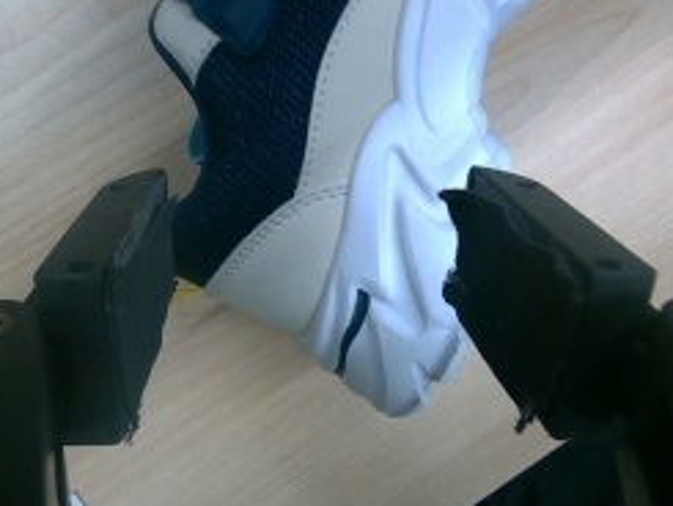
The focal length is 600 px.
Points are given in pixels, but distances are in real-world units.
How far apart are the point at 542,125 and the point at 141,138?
150mm

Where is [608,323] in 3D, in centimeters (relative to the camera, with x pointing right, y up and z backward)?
(3.5, -0.9, -8.0)

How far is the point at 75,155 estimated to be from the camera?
20.6 cm

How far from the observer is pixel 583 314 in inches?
3.14

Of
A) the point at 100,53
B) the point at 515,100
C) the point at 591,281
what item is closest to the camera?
the point at 591,281

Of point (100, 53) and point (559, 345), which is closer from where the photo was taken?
point (559, 345)

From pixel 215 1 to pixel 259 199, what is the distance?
1.95 inches

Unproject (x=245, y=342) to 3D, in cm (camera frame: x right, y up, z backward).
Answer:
(-3.4, -3.3, -22.2)

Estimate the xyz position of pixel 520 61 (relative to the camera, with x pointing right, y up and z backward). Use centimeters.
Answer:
(6.8, 7.2, -22.8)

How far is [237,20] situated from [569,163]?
0.488ft

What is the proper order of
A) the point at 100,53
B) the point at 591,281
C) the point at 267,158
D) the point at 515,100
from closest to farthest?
the point at 591,281 → the point at 267,158 → the point at 100,53 → the point at 515,100

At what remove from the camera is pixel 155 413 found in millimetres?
220

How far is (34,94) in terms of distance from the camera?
7.92 inches

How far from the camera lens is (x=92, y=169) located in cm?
20.7

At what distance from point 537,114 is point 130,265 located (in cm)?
19.1

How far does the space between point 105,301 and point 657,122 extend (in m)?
0.232

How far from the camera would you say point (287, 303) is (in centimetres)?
16.3

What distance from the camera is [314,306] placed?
0.163 meters

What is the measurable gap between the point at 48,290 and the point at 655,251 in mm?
235

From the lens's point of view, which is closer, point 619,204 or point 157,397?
point 157,397

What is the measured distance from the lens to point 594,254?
0.083m

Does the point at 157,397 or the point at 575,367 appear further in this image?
the point at 157,397

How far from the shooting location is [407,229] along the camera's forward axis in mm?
155
